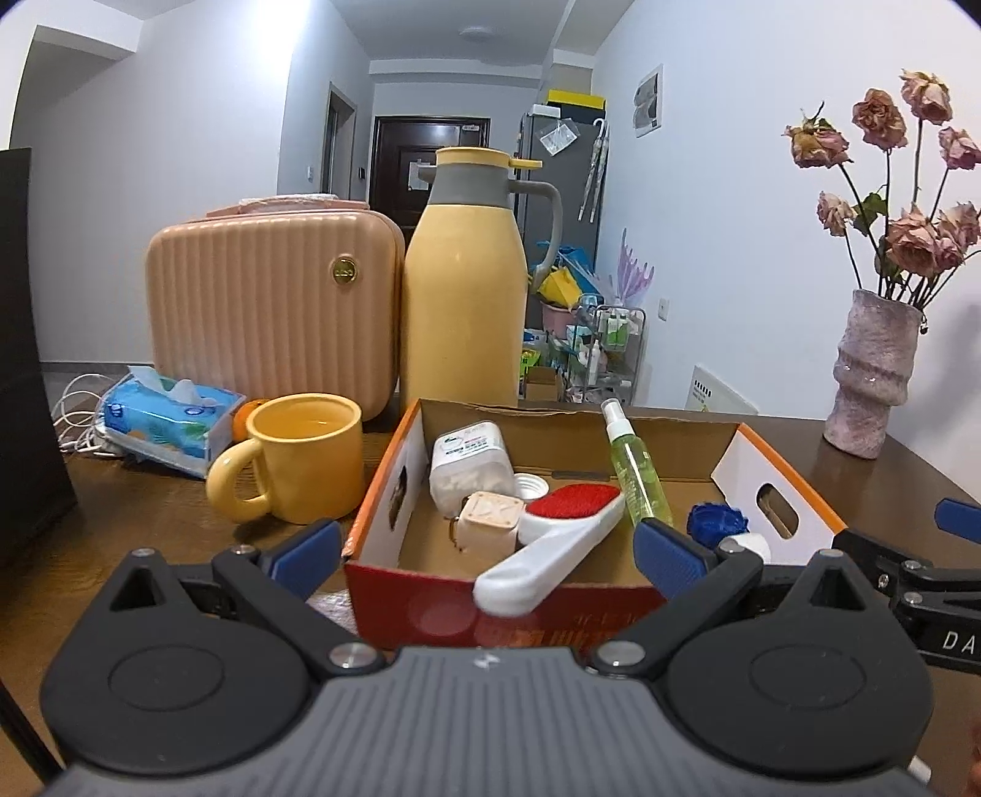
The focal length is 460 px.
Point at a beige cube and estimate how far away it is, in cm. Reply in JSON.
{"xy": [487, 522], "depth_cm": 31.2}
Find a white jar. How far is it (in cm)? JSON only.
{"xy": [468, 457], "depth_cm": 36.2}
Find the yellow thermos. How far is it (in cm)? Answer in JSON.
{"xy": [463, 287], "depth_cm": 44.7}
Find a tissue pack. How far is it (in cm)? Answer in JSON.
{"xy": [165, 417], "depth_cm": 34.7}
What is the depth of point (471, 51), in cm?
328.1
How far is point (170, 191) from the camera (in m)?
2.127
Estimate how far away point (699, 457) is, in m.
0.431
